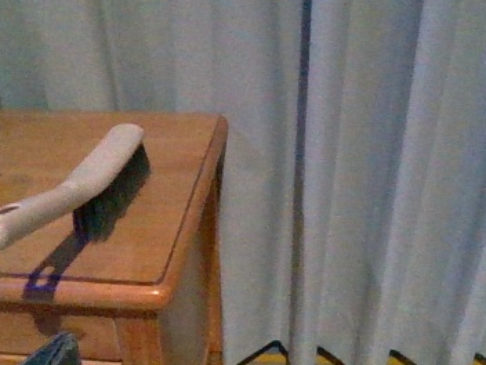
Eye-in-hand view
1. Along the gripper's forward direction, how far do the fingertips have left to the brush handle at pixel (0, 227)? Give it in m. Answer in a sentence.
To be level with the brush handle at pixel (0, 227), the gripper must still advance 0.213 m.
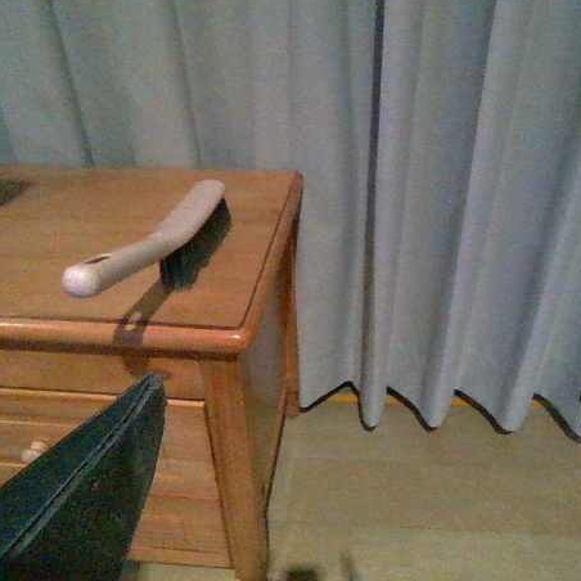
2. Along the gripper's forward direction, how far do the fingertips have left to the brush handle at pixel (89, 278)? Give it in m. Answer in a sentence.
To be level with the brush handle at pixel (89, 278), the gripper must still advance 0.211 m.
